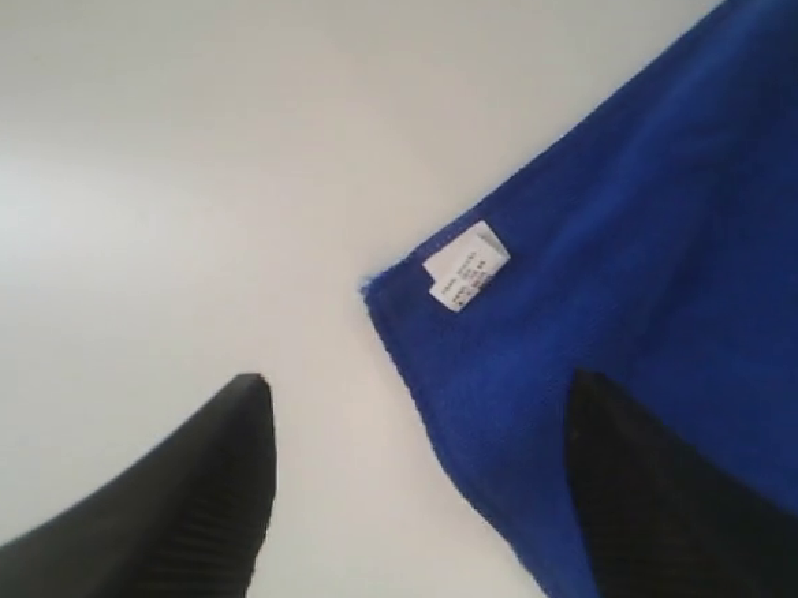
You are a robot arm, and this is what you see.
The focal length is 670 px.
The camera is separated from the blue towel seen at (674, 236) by 9.5 inches.
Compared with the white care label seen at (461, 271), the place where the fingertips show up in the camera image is lower.
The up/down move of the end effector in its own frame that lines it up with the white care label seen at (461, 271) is 1.3 inches down.
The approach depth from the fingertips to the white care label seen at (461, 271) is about 5.7 inches.
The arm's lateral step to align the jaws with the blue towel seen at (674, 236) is 3.7 inches right.
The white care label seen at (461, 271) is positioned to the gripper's right.
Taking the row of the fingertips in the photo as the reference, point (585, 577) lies below it.
